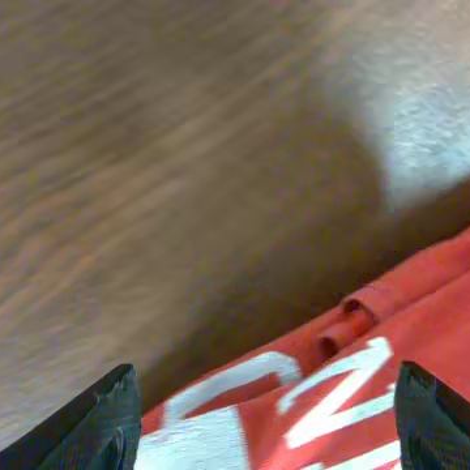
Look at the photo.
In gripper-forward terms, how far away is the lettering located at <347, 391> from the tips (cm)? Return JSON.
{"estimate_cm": 3.5}

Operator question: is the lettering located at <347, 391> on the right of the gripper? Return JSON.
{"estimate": true}

